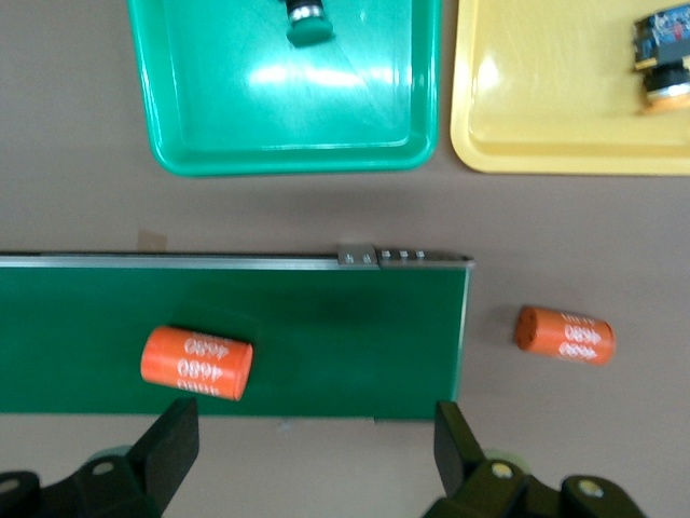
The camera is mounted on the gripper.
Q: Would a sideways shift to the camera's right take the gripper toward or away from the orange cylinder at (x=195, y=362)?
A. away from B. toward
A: A
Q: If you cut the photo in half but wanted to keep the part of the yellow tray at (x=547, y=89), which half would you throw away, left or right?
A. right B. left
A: B
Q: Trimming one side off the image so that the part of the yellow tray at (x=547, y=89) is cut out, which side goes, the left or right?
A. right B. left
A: A
